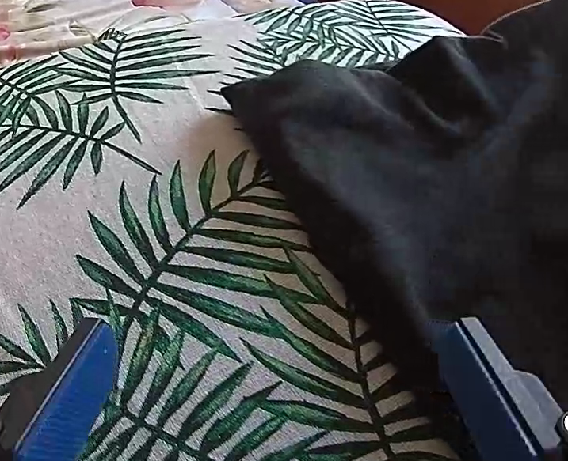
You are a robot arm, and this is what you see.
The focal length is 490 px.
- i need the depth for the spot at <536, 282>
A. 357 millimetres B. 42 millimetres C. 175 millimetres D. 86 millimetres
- C
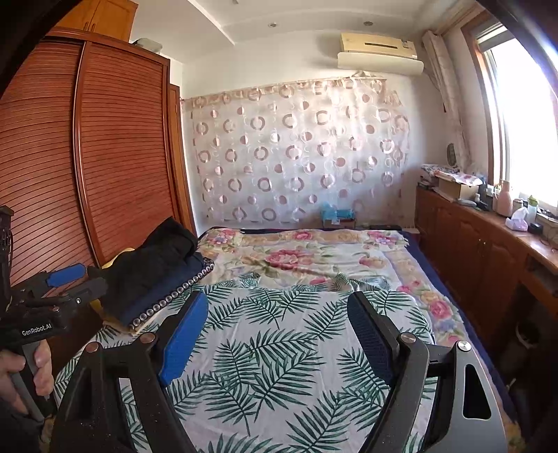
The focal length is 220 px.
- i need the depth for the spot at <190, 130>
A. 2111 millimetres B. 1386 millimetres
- A
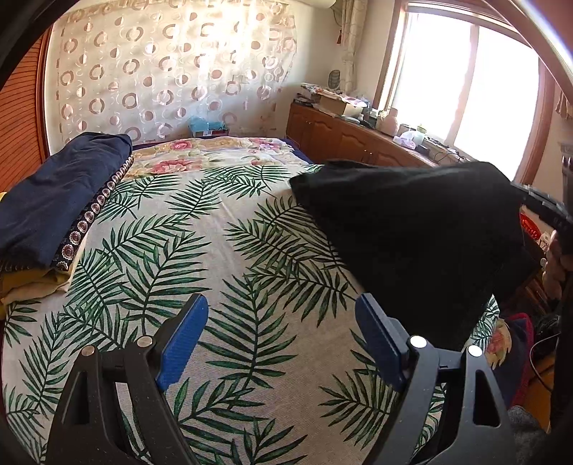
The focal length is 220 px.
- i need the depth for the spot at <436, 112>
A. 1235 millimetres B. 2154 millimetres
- A
